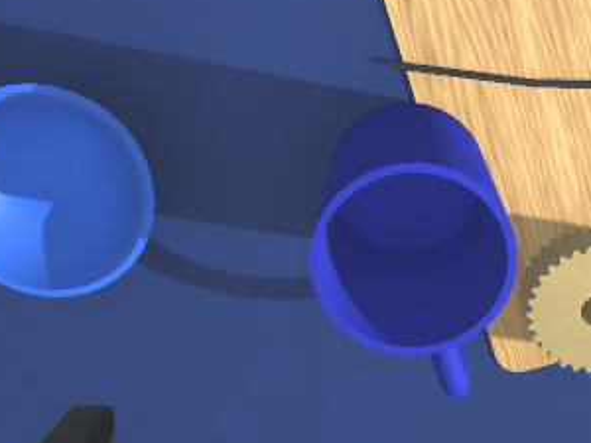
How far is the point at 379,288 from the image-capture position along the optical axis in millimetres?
322

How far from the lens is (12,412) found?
413 millimetres

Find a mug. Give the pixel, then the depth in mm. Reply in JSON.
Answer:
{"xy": [412, 239], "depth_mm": 360}

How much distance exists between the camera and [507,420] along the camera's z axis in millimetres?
391

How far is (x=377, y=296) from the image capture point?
314mm

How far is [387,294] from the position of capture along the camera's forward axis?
1.046 feet

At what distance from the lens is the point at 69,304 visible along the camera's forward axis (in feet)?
1.29

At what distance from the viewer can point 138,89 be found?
0.36 m

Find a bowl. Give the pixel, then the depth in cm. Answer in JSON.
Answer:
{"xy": [42, 189], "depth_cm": 37.1}

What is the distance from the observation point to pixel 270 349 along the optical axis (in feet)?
1.28
